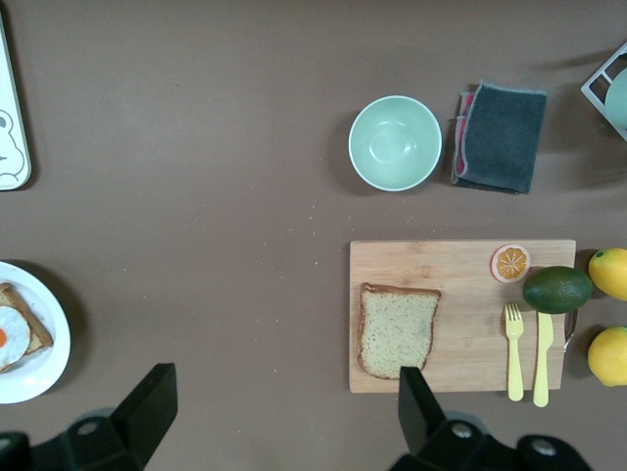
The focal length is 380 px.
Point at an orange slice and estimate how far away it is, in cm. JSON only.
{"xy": [510, 262], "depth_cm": 54.5}
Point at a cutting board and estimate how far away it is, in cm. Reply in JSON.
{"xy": [466, 360], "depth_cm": 57.8}
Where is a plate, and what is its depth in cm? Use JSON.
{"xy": [31, 377], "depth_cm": 57.5}
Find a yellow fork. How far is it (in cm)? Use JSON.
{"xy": [514, 328], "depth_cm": 55.6}
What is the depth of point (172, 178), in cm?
54.7
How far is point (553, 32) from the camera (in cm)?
51.1
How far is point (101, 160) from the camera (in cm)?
54.3
